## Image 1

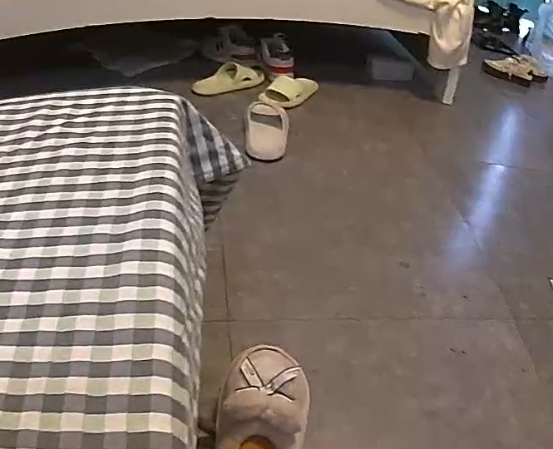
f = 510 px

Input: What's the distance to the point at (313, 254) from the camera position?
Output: 1.07 meters
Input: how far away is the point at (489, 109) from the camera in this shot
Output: 1.86 meters
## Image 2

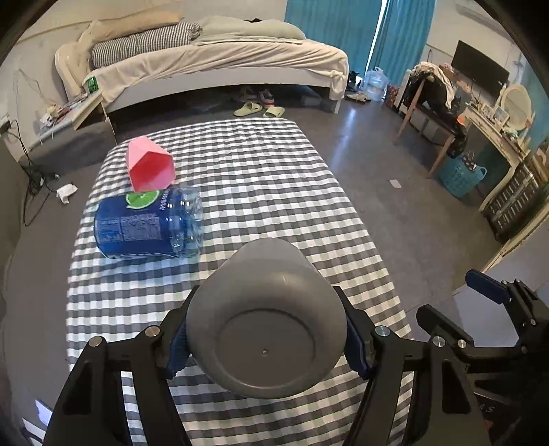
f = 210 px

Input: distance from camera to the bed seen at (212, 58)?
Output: 0.99 meters
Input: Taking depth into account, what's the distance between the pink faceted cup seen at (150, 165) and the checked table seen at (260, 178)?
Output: 0.15 meters
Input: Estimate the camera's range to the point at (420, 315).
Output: 0.12 meters
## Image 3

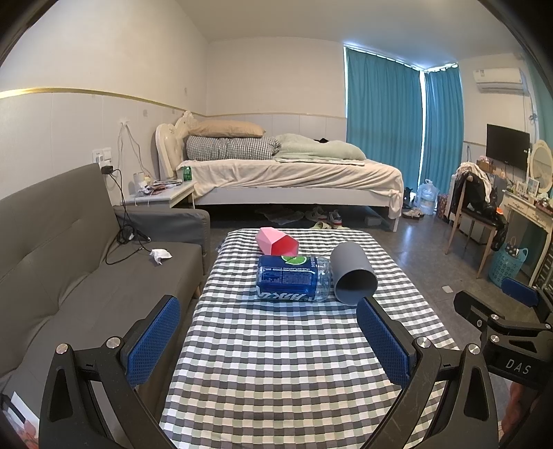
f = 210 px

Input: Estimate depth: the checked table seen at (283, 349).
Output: 0.25 meters
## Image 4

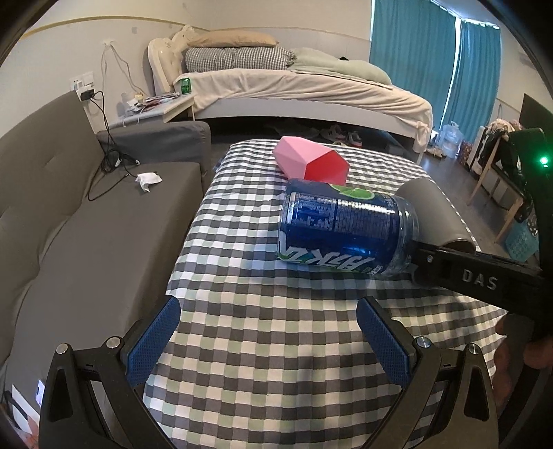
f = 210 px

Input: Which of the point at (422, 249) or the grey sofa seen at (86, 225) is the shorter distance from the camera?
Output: the point at (422, 249)
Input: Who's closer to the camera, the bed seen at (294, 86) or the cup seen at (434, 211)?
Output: the cup
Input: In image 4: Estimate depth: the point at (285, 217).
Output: 0.14 meters
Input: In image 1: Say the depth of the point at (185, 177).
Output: 0.37 meters
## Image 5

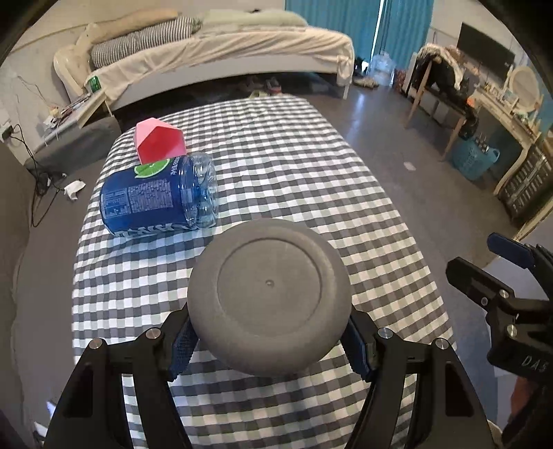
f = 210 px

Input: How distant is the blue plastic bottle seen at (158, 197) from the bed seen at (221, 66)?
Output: 1.44 meters
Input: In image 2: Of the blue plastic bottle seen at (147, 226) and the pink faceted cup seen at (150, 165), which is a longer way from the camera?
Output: the pink faceted cup
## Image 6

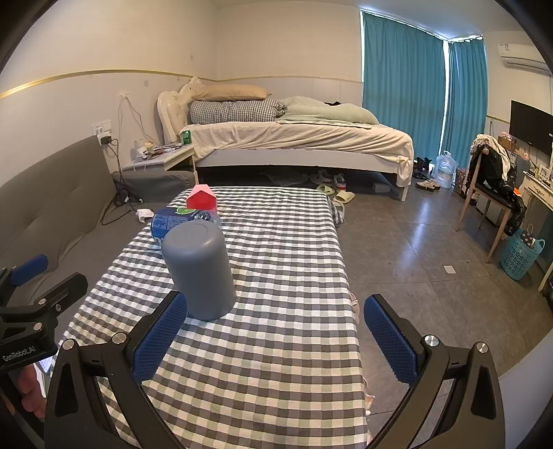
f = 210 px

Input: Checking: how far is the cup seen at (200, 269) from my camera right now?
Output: 0.19 meters
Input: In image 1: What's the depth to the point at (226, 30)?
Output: 1.77 meters
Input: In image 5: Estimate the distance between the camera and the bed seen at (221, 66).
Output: 1.05 meters
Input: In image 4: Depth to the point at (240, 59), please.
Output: 1.14 meters
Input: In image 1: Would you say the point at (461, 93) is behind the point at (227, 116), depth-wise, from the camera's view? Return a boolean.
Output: true
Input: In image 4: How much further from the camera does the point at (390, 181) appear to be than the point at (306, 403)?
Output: 0.19 meters
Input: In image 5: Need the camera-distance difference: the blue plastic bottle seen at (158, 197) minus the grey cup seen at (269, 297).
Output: 0.08 meters
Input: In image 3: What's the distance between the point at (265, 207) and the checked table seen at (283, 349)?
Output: 1.99 meters
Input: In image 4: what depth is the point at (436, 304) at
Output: 0.15 meters
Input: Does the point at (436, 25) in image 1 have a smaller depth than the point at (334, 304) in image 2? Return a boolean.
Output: false
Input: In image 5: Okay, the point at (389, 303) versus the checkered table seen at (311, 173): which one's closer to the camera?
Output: the point at (389, 303)
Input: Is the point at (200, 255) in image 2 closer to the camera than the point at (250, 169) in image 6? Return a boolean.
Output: true
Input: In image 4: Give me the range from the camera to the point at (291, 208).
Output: 0.14 meters
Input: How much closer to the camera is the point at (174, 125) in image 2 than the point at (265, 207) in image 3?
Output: 0.90 meters
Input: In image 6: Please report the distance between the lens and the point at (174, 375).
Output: 0.17 meters
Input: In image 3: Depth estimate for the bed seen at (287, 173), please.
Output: 1.64 meters
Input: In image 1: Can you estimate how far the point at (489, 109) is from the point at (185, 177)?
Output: 1.79 meters
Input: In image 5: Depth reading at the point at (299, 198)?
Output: 0.23 meters
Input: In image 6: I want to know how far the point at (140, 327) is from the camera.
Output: 0.07 meters
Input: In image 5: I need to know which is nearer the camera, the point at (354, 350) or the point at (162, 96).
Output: the point at (354, 350)
